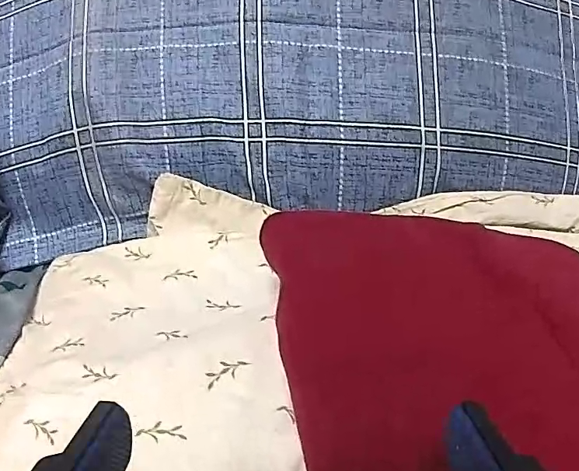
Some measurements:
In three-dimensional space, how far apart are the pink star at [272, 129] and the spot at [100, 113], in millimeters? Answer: I don't see any pink star in this image.
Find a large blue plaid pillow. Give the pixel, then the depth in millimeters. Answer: [327, 35], 390 mm
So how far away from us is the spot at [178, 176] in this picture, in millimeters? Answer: 378 mm.
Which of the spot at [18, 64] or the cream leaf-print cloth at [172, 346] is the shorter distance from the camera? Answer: The cream leaf-print cloth at [172, 346].
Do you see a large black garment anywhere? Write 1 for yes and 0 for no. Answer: 0
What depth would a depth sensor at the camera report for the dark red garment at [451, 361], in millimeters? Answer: 187 mm.
